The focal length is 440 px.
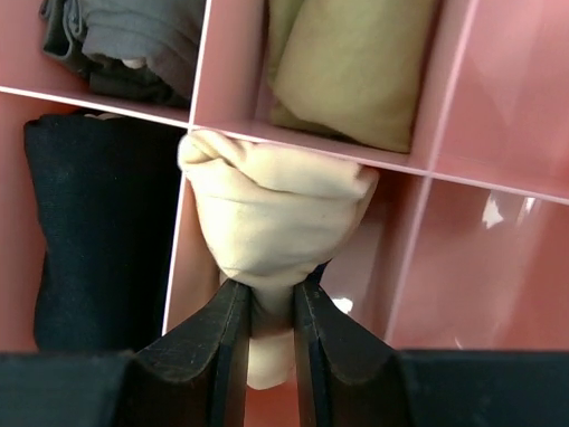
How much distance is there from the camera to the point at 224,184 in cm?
11.2

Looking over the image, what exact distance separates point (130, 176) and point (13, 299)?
6.0 centimetres

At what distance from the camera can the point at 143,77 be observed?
0.490 feet

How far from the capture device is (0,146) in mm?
125

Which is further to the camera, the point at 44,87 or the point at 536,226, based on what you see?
the point at 536,226

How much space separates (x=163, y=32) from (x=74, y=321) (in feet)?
0.30

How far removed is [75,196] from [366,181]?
0.271 feet

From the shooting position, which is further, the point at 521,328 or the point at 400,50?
the point at 521,328

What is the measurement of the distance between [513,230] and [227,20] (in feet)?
0.41

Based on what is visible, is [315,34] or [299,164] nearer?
[299,164]

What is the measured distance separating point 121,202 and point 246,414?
0.10m

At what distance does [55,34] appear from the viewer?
0.13 meters

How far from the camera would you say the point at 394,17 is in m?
0.13

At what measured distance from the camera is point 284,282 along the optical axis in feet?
0.40

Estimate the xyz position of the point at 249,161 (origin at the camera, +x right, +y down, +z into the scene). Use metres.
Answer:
(-0.009, -0.013, 0.111)

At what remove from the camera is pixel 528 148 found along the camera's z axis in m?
0.16

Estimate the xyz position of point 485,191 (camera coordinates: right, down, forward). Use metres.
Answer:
(0.074, -0.008, 0.164)

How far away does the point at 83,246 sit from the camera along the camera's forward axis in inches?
5.08

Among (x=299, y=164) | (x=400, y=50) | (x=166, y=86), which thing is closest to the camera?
(x=299, y=164)

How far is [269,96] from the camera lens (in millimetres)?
168

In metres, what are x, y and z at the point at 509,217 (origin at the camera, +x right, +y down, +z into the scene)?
(0.083, 0.001, 0.164)

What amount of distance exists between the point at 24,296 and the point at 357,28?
13.9 centimetres

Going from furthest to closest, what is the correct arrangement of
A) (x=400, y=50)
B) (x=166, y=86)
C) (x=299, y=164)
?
(x=166, y=86) → (x=400, y=50) → (x=299, y=164)
